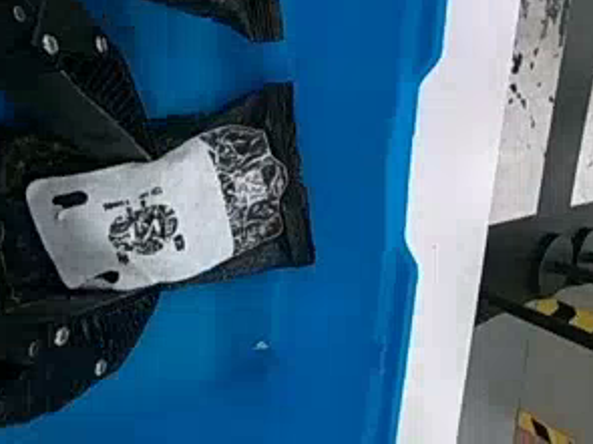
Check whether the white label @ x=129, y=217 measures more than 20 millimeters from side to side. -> Yes
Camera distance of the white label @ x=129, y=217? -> The depth is 163 millimeters.
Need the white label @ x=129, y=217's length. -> My estimate is 67 millimeters.
